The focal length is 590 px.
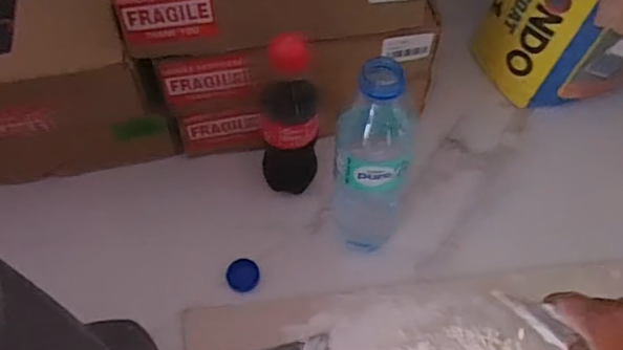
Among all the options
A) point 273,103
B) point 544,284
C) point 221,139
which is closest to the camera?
point 273,103

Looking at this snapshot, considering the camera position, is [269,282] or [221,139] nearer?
[269,282]

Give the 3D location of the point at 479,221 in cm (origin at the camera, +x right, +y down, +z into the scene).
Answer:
(17.4, 4.8, 61.2)

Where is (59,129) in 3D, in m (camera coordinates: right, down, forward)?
(-0.258, -0.047, 0.603)

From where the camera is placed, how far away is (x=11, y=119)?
56.9cm

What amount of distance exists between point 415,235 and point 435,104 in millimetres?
178

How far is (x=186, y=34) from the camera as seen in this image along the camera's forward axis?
51.6 cm

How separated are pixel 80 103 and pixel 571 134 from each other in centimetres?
53.0

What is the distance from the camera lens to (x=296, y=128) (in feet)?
1.729

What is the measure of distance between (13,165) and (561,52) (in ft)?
1.917

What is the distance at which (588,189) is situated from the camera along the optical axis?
0.629m

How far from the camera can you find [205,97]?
58.4 cm

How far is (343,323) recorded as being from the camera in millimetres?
549

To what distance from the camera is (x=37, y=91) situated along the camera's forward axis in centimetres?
55.8

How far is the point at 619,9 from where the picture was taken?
0.505 meters

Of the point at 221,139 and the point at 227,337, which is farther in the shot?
the point at 221,139

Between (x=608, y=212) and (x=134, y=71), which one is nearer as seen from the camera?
(x=134, y=71)

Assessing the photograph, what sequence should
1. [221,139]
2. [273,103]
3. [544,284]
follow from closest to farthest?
[273,103] < [544,284] < [221,139]

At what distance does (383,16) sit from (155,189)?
335mm

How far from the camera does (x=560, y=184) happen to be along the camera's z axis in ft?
2.087

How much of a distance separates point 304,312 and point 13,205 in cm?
35.6

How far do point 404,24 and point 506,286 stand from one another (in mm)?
268

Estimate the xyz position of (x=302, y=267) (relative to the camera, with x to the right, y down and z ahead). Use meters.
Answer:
(-0.009, 0.092, 0.587)
